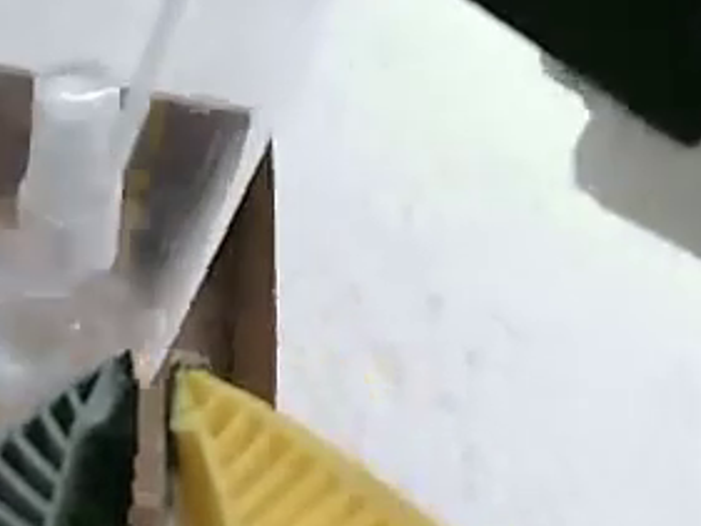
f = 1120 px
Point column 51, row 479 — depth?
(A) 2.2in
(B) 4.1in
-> (B)
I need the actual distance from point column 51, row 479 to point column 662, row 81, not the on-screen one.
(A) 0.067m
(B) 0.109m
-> (A)
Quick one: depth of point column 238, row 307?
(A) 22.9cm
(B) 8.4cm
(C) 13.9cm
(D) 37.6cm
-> (D)
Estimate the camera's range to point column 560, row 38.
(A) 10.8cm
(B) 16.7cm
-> (A)
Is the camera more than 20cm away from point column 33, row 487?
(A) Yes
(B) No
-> (B)
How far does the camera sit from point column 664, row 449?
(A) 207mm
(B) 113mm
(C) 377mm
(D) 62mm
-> (C)
